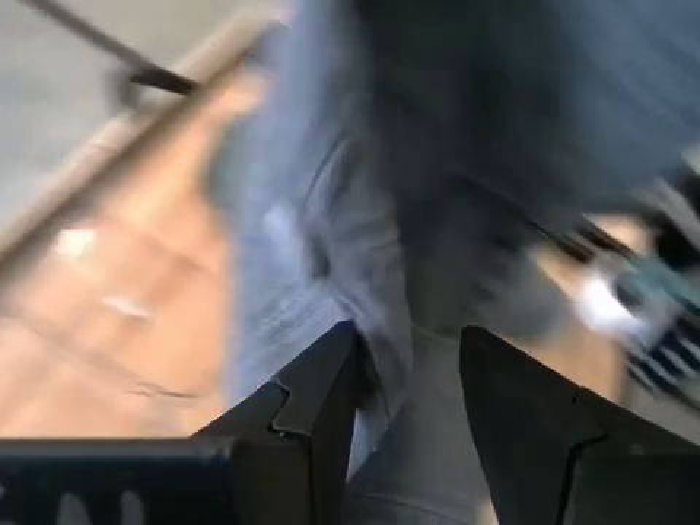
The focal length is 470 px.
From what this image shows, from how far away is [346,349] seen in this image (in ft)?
0.294

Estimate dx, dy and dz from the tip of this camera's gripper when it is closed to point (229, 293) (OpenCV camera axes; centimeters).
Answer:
(-15.7, 1.7, 45.4)

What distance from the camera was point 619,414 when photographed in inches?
2.48

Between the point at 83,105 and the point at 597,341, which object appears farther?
the point at 83,105

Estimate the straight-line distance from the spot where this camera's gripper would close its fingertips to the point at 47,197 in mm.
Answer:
562

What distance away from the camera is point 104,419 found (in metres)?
0.469

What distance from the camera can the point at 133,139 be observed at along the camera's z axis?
0.609m

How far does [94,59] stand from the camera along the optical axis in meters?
1.692

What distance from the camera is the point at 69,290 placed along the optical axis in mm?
512

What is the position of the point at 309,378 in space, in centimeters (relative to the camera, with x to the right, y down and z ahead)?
(-0.6, 1.9, 7.6)

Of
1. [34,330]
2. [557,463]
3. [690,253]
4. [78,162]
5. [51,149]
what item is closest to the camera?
[557,463]

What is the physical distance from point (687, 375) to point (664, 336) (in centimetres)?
10.1

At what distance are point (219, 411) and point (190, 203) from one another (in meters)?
0.258

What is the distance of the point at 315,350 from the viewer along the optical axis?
88mm

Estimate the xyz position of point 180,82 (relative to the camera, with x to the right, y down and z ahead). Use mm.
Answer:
(-230, -245, 654)

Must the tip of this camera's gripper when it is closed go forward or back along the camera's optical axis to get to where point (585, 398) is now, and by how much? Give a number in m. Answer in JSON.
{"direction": "back", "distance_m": 0.042}

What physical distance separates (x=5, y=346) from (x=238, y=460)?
0.547 metres

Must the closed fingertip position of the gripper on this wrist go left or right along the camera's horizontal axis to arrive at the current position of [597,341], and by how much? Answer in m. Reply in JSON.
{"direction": "right", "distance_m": 0.361}

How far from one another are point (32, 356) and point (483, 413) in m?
0.517

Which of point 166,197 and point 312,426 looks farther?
point 166,197

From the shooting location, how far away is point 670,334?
775mm

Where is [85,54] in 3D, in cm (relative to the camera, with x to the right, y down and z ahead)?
(-91.9, -72.4, 169.0)

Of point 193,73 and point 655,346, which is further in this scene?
point 655,346

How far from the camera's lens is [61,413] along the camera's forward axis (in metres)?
0.461

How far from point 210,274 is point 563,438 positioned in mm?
543

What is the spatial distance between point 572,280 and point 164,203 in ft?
2.008

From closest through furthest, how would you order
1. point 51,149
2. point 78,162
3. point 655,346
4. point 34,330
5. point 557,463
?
point 557,463
point 34,330
point 78,162
point 655,346
point 51,149
